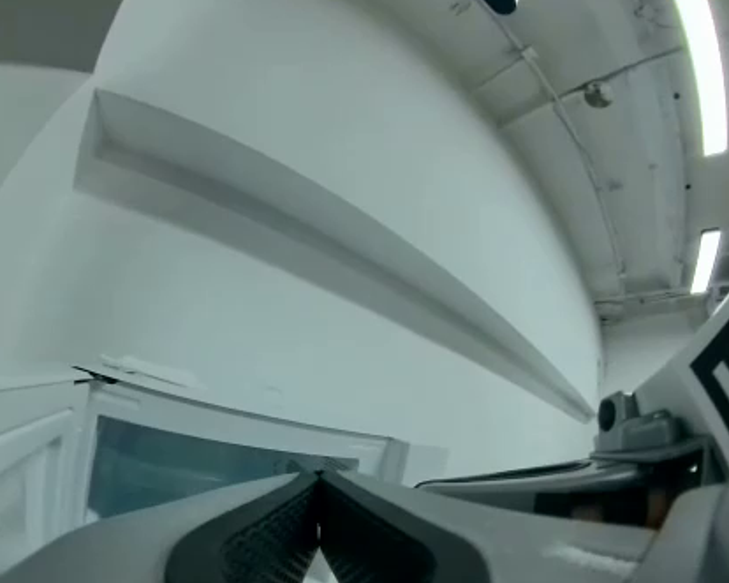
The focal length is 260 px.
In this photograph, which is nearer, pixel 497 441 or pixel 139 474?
pixel 139 474

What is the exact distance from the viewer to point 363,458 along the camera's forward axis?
0.923ft

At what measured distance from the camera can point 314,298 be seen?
0.682m

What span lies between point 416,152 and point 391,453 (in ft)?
2.962

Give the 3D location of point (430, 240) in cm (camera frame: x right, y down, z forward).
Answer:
(19.4, -15.2, 79.2)

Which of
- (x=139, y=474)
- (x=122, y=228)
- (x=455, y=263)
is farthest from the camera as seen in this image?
(x=455, y=263)

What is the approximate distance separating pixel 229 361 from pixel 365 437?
36.6 cm

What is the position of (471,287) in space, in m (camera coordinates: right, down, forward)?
(0.358, -0.018, 0.889)

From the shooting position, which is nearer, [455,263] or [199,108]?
[199,108]

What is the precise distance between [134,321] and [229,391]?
247 mm

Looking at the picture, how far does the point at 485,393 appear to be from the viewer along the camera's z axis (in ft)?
3.695

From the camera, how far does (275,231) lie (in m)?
0.660

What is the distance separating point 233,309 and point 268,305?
8.5 centimetres

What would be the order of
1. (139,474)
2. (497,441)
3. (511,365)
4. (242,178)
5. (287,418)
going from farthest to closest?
1. (511,365)
2. (497,441)
3. (242,178)
4. (139,474)
5. (287,418)

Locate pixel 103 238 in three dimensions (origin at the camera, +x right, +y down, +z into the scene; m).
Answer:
(-0.525, -0.138, 0.398)

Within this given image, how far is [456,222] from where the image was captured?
0.930 meters

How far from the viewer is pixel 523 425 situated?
138.3 cm

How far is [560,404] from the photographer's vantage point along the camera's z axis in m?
1.992

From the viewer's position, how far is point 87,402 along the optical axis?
126 mm

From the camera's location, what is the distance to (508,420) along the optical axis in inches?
49.23

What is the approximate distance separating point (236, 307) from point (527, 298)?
130.4 centimetres

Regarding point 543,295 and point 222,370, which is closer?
point 222,370

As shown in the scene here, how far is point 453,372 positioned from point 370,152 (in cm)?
81.3
